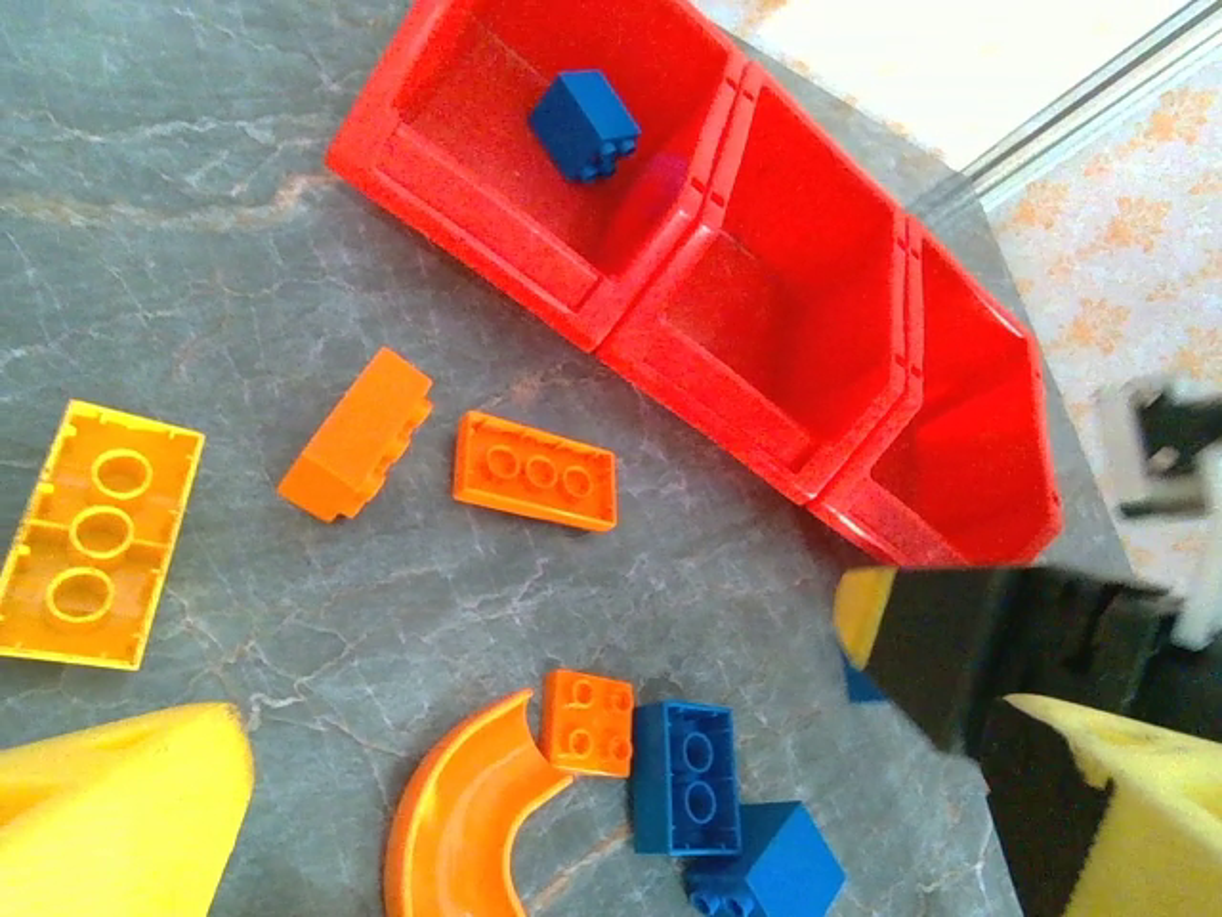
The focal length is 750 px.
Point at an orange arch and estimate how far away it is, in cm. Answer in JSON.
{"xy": [472, 791], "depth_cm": 21.8}
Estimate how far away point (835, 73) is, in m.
0.65
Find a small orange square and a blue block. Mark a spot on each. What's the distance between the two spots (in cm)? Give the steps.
Small orange square: pixel (587, 707), depth ≈ 25.1 cm
Blue block: pixel (587, 132), depth ≈ 35.2 cm
Difference in the image plane ≈ 23.7 cm
Depth difference = 35.2 − 25.1 = 10.1 cm
Total distance = √(difference in the image plane² + depth difference²) = √(23.7² + 10.1²) = 25.8 cm
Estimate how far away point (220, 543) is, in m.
0.22
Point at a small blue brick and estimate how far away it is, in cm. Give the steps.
Position in the image: (787, 874)
Edges: (695, 859), (835, 859)
Size in the image = 835 − 695 = 140 px
Actual size ≈ 4.9 cm
Depth = focal length × actual size ÷ size in the image = 750 × 4.9 ÷ 140 = 26.3 cm
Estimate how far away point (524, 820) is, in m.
0.24
